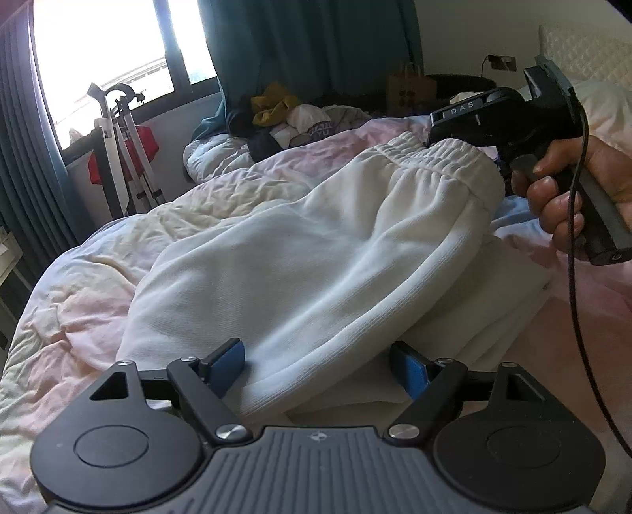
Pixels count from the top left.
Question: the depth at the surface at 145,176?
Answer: Around 111.6 centimetres.

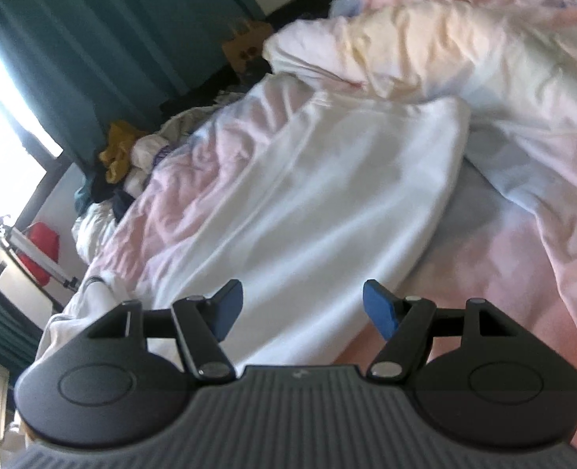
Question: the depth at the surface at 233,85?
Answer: Around 145.3 centimetres.

